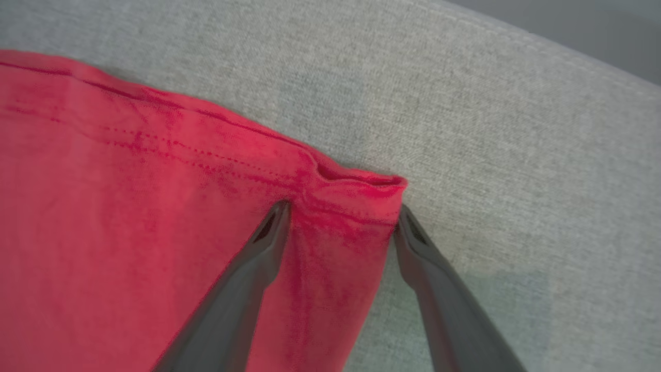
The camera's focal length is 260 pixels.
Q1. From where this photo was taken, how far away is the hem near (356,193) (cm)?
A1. 10.2

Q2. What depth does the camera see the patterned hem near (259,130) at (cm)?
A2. Patterned hem not found

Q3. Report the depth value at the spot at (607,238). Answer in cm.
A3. 10.6

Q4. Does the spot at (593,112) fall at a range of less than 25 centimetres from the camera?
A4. Yes

